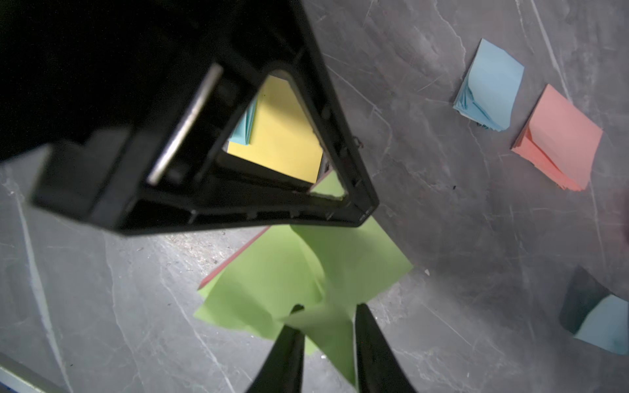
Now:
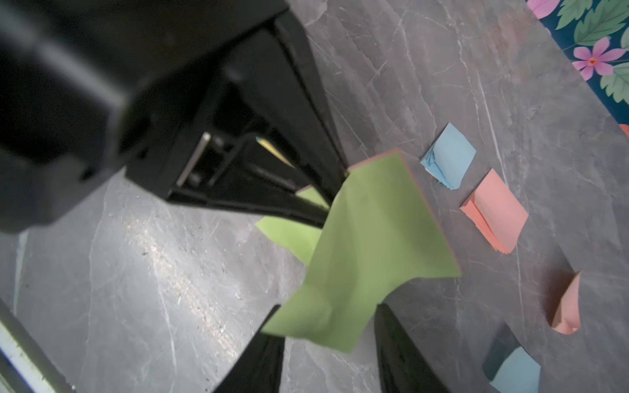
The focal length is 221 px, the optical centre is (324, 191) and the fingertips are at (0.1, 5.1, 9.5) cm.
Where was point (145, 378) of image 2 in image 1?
out of view
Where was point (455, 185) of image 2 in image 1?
[503, 124]
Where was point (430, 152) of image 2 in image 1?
[464, 89]
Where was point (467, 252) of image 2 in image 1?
[527, 201]
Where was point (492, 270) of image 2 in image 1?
[561, 212]
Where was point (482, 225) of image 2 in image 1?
[543, 163]
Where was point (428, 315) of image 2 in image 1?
[489, 283]
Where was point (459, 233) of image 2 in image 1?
[514, 181]
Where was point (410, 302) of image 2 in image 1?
[467, 275]
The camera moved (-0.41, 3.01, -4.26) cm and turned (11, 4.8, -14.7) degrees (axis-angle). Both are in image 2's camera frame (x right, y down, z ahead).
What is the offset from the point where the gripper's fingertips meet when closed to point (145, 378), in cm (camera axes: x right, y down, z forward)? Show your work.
Same point in image 1: out of view, so can't triangulate
Estimated depth: about 18.1 cm
Right of the camera: about -14.7 cm
Down from the camera: about 14.3 cm
Offset = (right, down, depth) - fingertips = (-14.7, 14.3, 18.1) - (0.1, 5.1, 9.5) = (-14.8, 9.2, 8.6) cm
Between the fingers? no
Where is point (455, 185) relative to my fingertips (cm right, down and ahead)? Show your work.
Same point in image 1: (503, 124)
Lens distortion: small, but non-square pixels can throw off triangulation
Estimated depth: about 26.2 cm
Right of the camera = (x - centre x) * depth / focal length = (455 - 324) * 26.2 / 221 = 15.5 cm
Down from the camera = (y - centre y) * depth / focal length = (185 - 191) * 26.2 / 221 = -0.7 cm
Offset = (right, down, depth) - fingertips = (15.5, -0.7, 26.2) - (0.1, 5.1, 9.5) = (15.4, -5.8, 16.7) cm
Between the fingers? no
